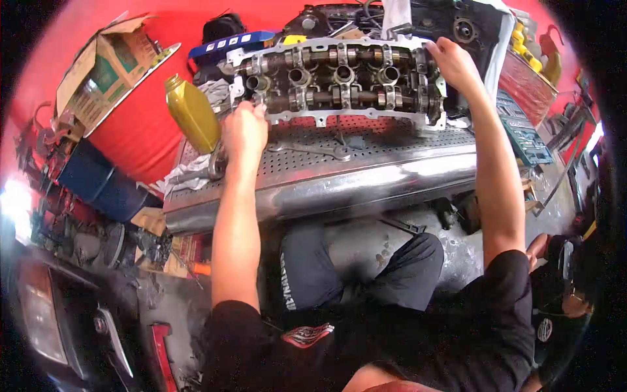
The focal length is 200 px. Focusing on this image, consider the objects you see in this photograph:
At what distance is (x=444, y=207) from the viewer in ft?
2.82

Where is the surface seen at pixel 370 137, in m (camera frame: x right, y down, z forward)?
(0.154, -0.153, 0.436)

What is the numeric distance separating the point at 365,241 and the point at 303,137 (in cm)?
64.6

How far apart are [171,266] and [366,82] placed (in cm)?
106.1

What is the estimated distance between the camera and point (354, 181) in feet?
1.30

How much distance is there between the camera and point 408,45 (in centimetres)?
26.2

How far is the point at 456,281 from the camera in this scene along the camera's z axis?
0.72 m

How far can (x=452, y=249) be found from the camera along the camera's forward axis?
82.6 centimetres

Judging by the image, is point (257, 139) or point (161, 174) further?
point (161, 174)

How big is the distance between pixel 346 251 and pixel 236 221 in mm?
724

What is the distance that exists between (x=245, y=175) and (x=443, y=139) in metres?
0.47

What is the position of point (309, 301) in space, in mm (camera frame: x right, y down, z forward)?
(14, 282, 525)

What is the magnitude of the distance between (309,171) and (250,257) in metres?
0.20

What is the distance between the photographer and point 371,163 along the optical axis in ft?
1.28

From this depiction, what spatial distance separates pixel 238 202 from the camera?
31.2cm

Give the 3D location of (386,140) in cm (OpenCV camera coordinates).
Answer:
(19.0, -14.5, 42.6)

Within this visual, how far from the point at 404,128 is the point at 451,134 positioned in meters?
0.14

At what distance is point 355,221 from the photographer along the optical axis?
0.91m

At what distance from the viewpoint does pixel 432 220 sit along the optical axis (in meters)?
0.89
